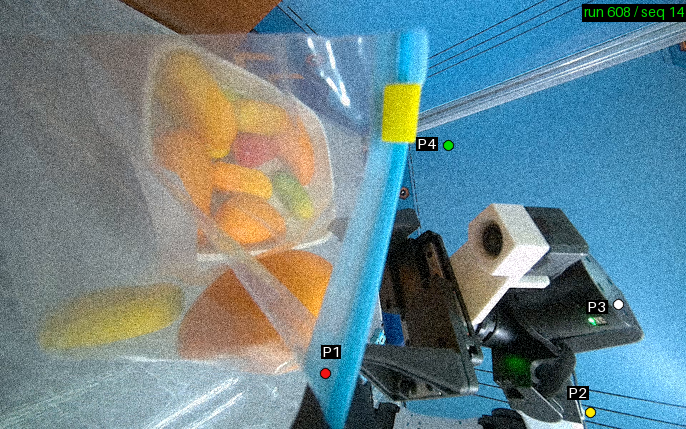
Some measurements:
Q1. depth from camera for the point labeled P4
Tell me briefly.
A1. That's 804 mm.

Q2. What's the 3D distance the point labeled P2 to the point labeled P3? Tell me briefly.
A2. 734 mm

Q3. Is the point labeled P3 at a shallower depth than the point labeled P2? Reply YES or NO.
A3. YES

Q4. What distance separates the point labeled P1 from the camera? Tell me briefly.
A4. Approximately 72 mm.

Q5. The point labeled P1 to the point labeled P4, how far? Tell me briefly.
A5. Roughly 864 mm in a straight line.

